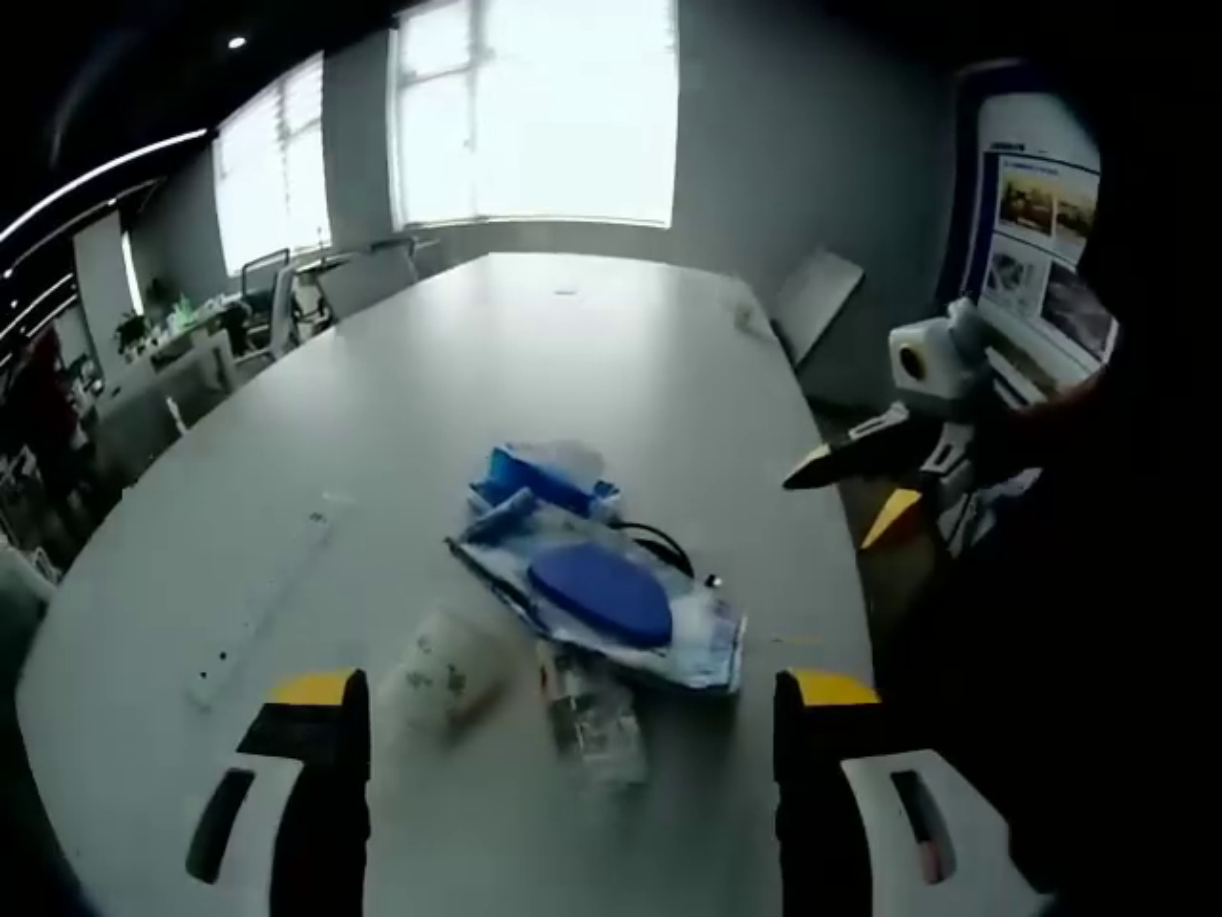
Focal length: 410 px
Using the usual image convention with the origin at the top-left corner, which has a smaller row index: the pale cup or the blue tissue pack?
The blue tissue pack
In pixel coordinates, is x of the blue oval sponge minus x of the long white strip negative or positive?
Positive
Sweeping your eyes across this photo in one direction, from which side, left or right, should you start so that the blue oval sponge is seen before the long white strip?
Right
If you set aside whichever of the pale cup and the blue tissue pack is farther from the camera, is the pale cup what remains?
Yes
